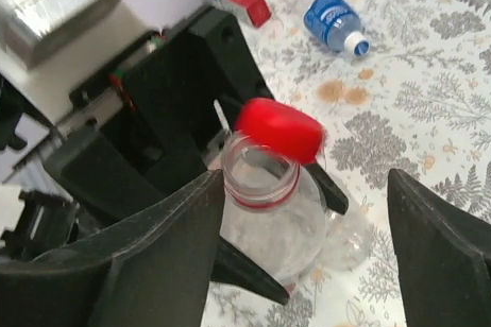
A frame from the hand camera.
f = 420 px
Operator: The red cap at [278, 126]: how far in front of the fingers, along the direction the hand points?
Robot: 1.4 centimeters.
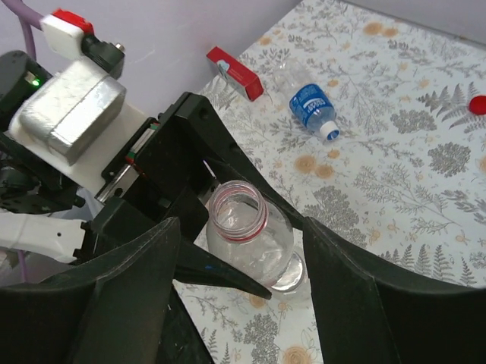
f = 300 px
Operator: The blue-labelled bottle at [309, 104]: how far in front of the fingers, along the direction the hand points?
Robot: 38.3 centimeters.
